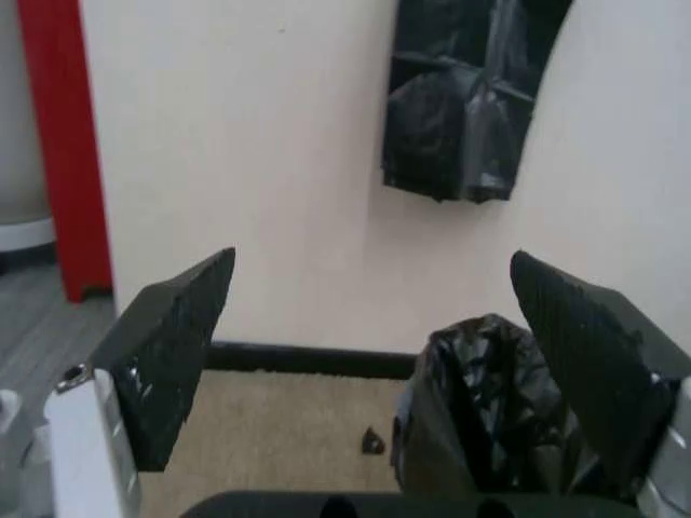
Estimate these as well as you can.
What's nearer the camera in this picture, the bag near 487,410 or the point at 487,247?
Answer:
bag near 487,410
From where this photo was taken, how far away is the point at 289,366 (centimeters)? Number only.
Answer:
74.5
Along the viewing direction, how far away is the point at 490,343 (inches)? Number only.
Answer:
17.6
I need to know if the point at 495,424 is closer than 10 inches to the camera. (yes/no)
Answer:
No.
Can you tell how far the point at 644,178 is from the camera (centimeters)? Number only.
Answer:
68.8
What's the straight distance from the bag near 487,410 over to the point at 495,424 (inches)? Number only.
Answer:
0.7
